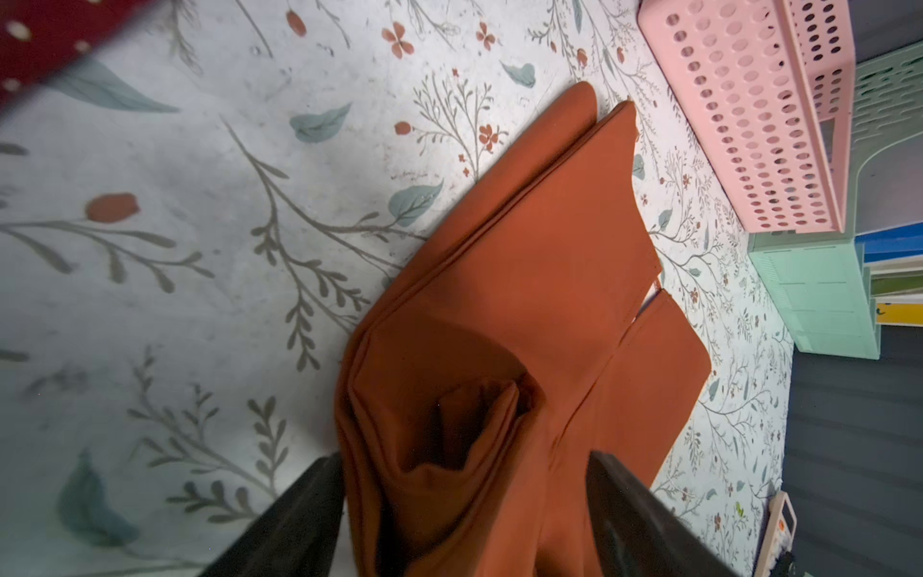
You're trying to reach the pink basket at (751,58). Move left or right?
I'd say right.
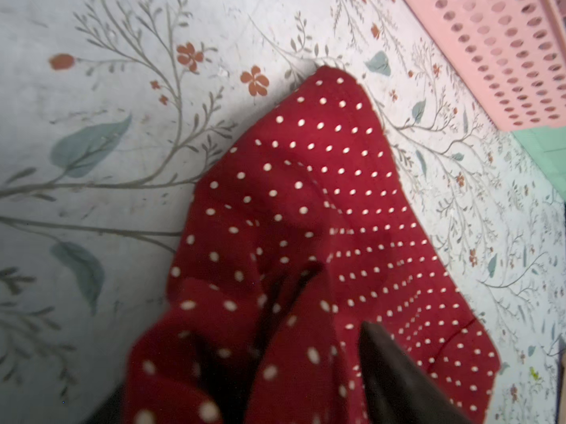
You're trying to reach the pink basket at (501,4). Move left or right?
I'd say right.
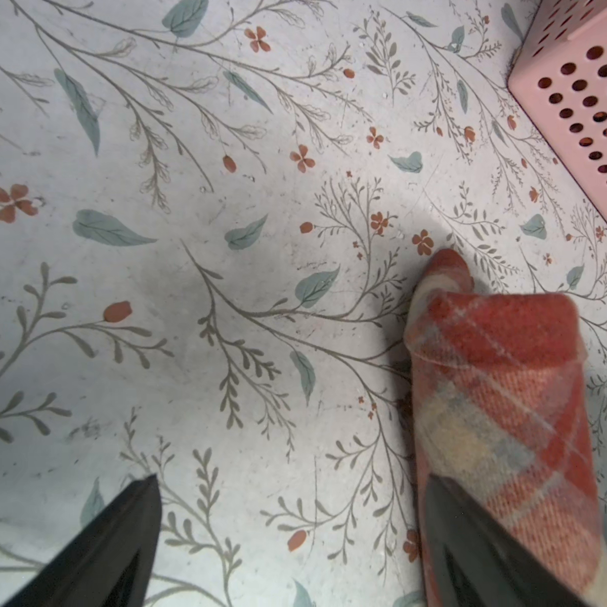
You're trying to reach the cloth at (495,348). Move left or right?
I'd say right.
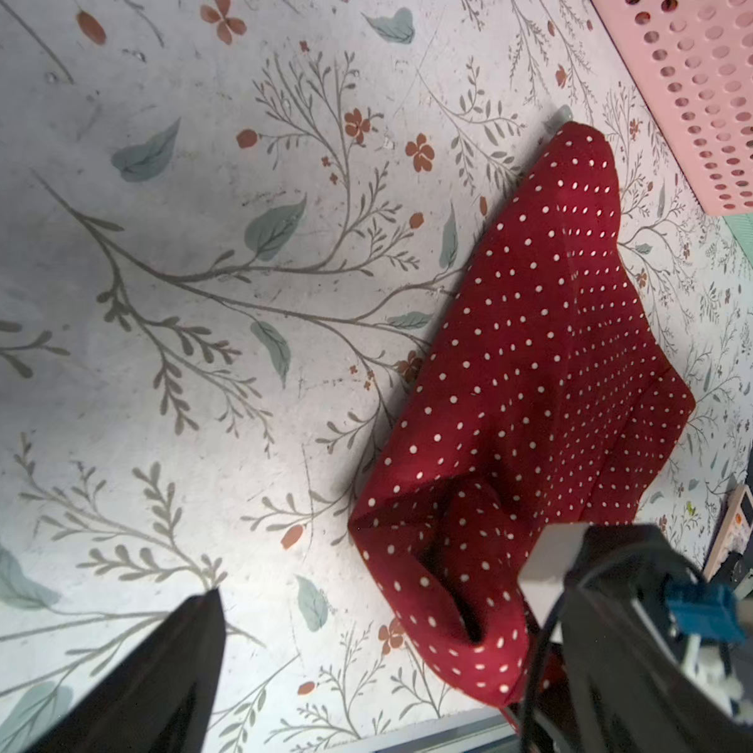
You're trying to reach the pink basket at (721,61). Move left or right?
I'd say right.
